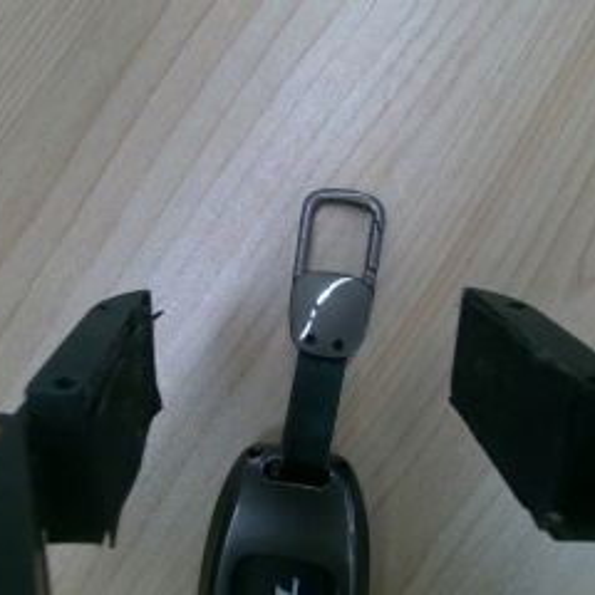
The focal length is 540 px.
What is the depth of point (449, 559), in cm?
13.9
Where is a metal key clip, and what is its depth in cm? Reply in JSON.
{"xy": [333, 296], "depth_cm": 13.3}
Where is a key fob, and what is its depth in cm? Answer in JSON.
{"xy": [288, 526], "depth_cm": 12.7}
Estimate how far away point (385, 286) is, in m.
0.141
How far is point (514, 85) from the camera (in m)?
0.137
